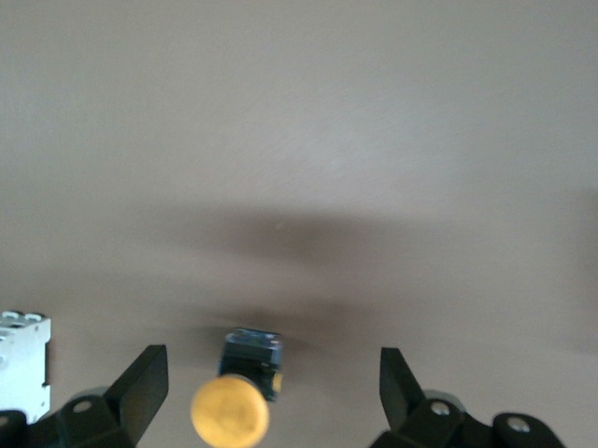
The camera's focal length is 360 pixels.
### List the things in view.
In view are two black gripper fingers, a dark object with a round yellow face, part of a white object at the left edge, and a plain pale surface.

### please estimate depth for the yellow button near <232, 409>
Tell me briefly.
Approximately 17.8 centimeters.

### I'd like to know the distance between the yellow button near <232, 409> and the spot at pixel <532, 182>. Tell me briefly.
I get 23.0 centimeters.

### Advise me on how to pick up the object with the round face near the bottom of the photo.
Close the fingers gently on its dark body from both sides, keeping clear of the round face so it isn't pressed.

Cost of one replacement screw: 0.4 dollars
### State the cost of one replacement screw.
One replacement screw costs 0.4 dollars.

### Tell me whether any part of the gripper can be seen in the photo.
Yes, the gripper's black fingers are visible along the bottom edge.

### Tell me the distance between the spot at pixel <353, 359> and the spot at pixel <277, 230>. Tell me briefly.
Somewhere around 10.7 centimeters.

